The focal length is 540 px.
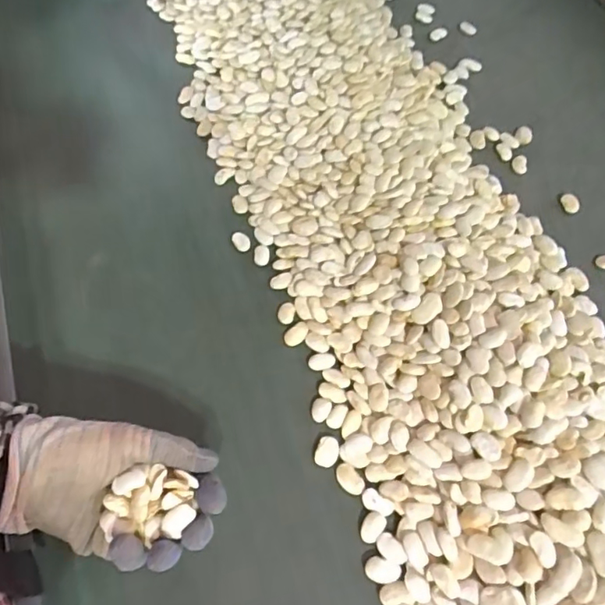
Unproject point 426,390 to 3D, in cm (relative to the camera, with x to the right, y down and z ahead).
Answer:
(10.3, 7.3, 44.7)

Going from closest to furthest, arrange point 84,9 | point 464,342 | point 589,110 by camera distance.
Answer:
point 464,342 → point 589,110 → point 84,9

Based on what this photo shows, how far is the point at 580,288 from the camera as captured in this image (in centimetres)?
50.9

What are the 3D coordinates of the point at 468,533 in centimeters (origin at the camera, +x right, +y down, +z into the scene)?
(12.2, 17.0, 39.5)

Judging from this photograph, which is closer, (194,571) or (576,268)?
(194,571)

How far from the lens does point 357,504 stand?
0.42 metres

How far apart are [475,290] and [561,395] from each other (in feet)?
0.36

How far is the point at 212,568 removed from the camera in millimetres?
400

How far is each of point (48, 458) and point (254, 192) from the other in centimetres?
31.9

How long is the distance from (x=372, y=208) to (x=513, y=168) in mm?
183

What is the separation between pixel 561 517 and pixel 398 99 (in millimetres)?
433

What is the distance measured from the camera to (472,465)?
410 millimetres

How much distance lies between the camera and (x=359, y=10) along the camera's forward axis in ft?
2.16

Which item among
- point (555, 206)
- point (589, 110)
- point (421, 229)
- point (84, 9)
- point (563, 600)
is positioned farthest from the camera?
point (84, 9)

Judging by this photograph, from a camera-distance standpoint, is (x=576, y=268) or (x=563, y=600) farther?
(x=576, y=268)

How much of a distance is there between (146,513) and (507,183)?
0.47 metres

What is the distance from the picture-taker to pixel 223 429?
44.9 centimetres

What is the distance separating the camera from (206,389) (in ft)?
1.52

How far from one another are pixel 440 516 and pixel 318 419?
0.12 m

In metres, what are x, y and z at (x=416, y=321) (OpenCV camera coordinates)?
(0.101, 0.017, 0.473)

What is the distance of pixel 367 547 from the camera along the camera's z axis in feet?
1.32

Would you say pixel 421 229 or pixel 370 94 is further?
pixel 370 94

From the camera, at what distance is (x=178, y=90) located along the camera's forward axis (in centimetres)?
62.9
